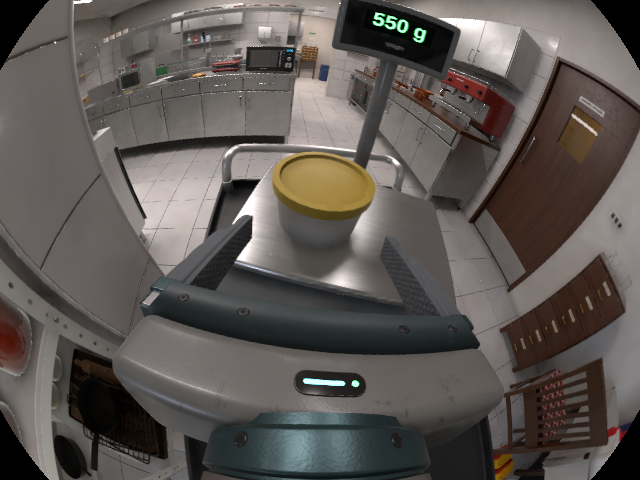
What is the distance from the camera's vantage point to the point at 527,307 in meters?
1.231

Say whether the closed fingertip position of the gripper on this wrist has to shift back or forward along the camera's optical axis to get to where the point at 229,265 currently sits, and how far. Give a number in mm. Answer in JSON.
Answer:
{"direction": "back", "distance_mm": 58}

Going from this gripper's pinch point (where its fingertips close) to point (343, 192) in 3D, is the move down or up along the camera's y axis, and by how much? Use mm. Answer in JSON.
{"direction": "up", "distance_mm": 51}

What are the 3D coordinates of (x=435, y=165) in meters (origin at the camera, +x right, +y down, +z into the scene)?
(1.074, -0.693, 1.754)

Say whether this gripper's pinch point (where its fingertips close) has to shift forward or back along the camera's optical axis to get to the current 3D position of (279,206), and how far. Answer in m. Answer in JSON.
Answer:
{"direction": "forward", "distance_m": 0.045}

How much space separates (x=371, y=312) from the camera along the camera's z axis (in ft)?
0.800

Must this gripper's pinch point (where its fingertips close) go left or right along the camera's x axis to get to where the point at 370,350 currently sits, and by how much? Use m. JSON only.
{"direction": "right", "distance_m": 0.017}

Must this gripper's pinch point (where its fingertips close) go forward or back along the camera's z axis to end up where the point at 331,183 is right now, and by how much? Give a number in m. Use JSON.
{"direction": "forward", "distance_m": 0.042}

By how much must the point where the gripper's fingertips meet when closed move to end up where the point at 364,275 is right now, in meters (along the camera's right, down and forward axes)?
(0.054, 0.045, 0.044)

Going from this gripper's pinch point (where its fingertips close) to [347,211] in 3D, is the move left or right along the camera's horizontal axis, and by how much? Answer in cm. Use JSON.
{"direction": "right", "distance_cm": 2.9}

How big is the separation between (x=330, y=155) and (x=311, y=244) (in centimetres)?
12.7

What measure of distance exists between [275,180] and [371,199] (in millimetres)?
108

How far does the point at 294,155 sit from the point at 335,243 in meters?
0.127

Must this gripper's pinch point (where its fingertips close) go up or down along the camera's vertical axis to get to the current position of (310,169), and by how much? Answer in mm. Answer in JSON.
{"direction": "up", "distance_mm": 85}

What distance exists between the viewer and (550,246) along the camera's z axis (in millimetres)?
1070

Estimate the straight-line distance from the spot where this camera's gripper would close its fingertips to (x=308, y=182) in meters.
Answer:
0.074

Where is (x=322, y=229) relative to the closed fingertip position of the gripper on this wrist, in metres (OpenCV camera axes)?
(0.004, -0.009, 0.031)

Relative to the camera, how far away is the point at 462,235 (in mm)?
1862

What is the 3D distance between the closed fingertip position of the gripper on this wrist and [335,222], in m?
0.033

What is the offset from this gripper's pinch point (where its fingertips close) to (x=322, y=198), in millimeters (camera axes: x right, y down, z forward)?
(4, -41, 21)
